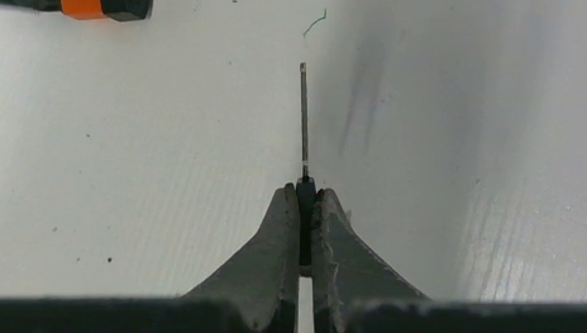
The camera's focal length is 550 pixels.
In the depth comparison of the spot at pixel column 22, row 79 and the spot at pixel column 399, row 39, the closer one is the spot at pixel column 399, row 39.
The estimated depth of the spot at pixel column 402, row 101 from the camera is 25.0cm.
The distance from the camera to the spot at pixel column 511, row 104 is 23.8cm.
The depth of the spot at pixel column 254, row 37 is 26.9cm.
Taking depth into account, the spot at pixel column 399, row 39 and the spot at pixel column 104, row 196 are 16.7cm apart.
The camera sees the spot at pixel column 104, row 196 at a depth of 28.5cm.
